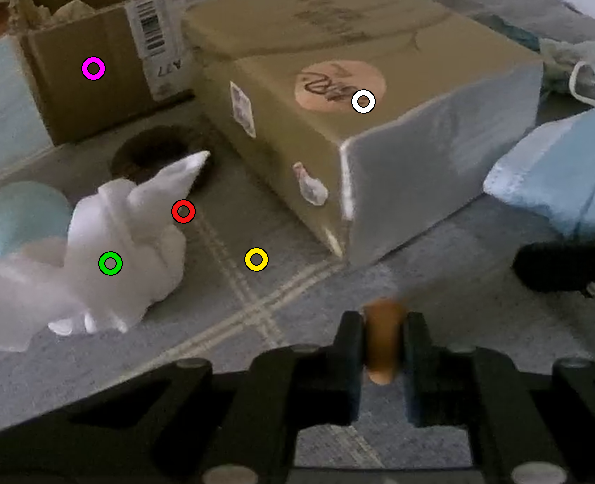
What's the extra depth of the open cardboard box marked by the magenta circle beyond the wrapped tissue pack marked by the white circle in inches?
3.1 in

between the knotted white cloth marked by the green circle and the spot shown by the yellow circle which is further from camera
the spot shown by the yellow circle

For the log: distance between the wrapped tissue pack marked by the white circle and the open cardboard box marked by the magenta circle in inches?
5.9 in

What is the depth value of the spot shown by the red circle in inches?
8.6 in

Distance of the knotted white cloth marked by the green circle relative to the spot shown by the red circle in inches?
2.4 in

